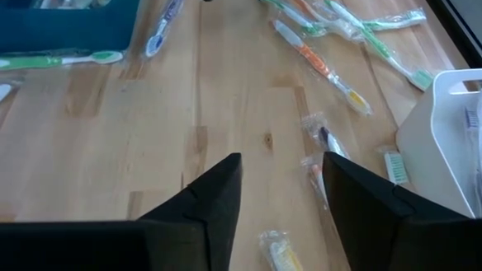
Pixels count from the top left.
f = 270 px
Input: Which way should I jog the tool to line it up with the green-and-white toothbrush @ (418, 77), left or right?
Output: right
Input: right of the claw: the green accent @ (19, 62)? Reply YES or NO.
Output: NO
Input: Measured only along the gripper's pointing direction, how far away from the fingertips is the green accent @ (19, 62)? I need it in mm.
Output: about 199 millimetres
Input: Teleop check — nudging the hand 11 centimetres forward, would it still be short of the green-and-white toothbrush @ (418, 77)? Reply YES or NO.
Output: YES
